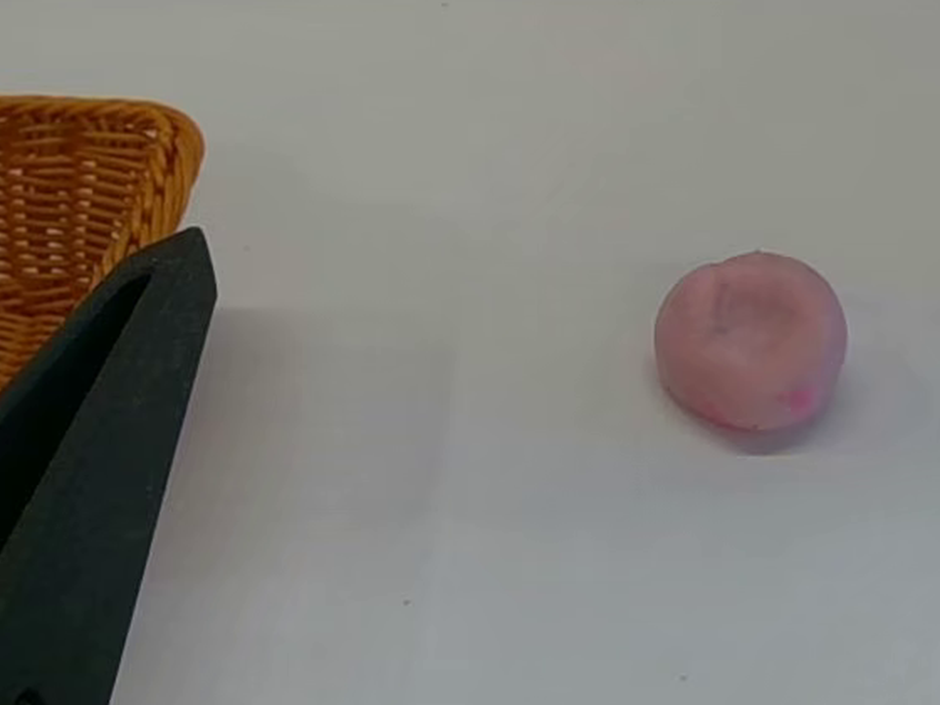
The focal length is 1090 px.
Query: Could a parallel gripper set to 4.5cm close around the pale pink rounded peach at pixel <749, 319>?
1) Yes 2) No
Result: 2
